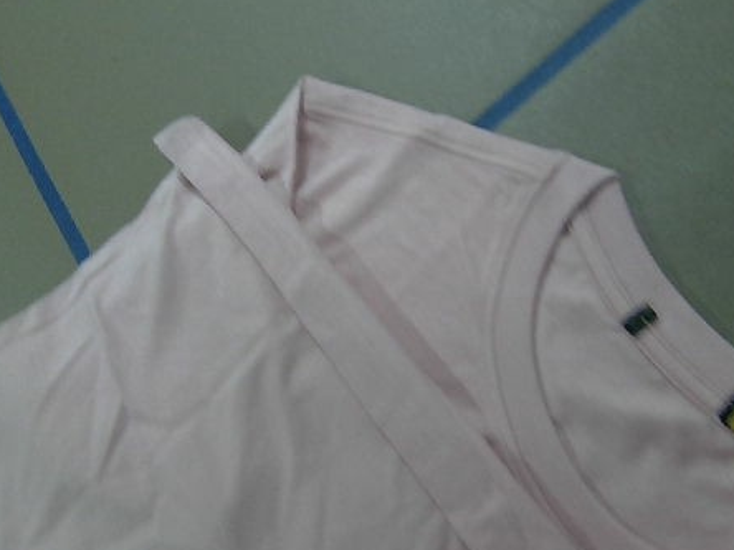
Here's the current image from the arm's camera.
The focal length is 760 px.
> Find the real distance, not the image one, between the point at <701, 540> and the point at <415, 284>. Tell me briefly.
Around 148 millimetres.
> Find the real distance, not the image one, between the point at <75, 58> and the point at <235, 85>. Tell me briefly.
Around 118 millimetres.
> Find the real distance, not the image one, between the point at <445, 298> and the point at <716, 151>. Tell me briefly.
Around 122 millimetres.
